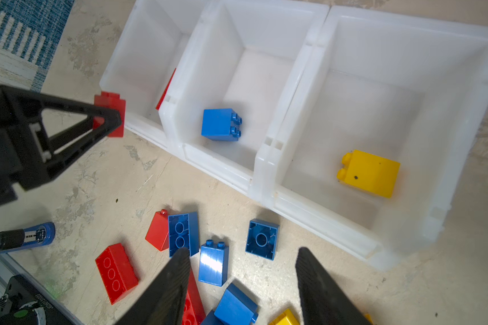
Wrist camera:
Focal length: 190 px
<question>Measured horizontally, which is nearer the left border of the photo: the yellow lego at (x=368, y=172) or the blue lego at (x=222, y=122)?</question>
<answer>The blue lego</answer>
<question>With pixel x growing to the right, is the blue brick at (x=182, y=223)'s x-coordinate larger or smaller than the gripper's in the camera image?</question>
<answer>Smaller</answer>
<question>After a quarter turn to the right, which edge would the yellow lego at (x=368, y=172) be closer to, the bottom or top?</question>
<answer>Bottom</answer>
<question>In pixel coordinates with the origin at the top-left and y increasing downward, which has the smaller y value: the yellow lego at (x=368, y=172) or the blue lego at (x=222, y=122)?</question>
<answer>The blue lego</answer>
